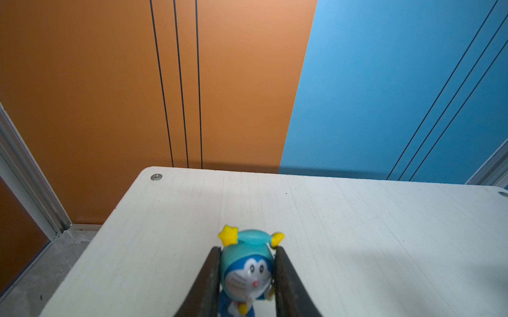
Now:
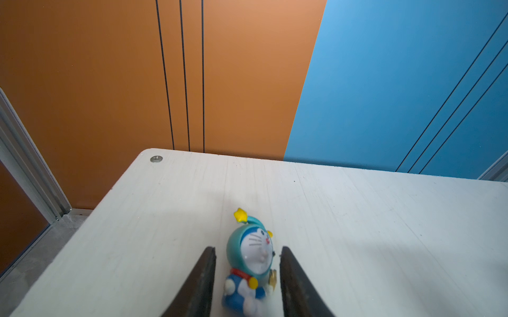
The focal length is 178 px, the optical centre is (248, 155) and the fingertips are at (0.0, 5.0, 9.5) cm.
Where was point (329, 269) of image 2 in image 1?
[317, 276]
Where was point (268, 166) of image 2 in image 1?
[262, 180]
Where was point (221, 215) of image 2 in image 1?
[218, 228]
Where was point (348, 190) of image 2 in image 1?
[337, 200]
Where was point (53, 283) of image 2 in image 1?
[66, 298]
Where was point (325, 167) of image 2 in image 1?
[315, 178]
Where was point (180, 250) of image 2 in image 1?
[180, 263]
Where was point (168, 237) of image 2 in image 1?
[169, 252]
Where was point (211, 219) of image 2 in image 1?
[208, 233]
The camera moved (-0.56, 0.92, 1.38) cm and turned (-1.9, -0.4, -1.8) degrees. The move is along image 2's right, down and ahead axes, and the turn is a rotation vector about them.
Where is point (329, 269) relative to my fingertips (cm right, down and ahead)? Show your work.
Match in image 1: (317, 276)
Lens distortion: small
Without the rotation = (317, 276) rotated by (1.9, 0.4, 1.8) degrees = (313, 270)
Shift in x = 313 − 329 = -16 px
Pixels from centre = 313 − 248 = 65 px
Depth = (focal length × move right − pixels from centre × move ahead) ÷ shift = (178 × (-0.56) − 65 × 1.38) ÷ (-16) = (-99.68 − 89.7) ÷ (-16) = -189.38 ÷ (-16) = 11.8 cm
Right of the camera ≈ 5.4 cm
Down from the camera ≈ 7.1 cm
Offset = (right, down, depth) − fingertips = (5.4, 7.1, 11.8) − (0.0, 5.0, 9.5) = (5.4, 2.1, 2.3) cm
Between the fingers? no
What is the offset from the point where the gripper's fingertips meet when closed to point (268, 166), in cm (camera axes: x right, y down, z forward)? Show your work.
Match in image 1: (262, 180)
Lens distortion: small
Without the rotation = (262, 180) rotated by (1.9, 0.4, 1.8) degrees = (262, 174)
Shift in y = 174 − 166 = 8 px, too small to triangulate
Estimated depth ≈ 20.6 cm
Right of the camera = (x − centre x) × depth ÷ focal length = (268 − 248) × 20.6 ÷ 178 = 2.3 cm
Down from the camera = (y − centre y) × depth ÷ focal length = (166 − 155) × 20.6 ÷ 178 = 1.3 cm
Offset = (right, down, depth) − fingertips = (2.3, 1.3, 20.6) − (0.0, 5.0, 9.5) = (2.3, -3.7, 11.1) cm
Between the fingers? no
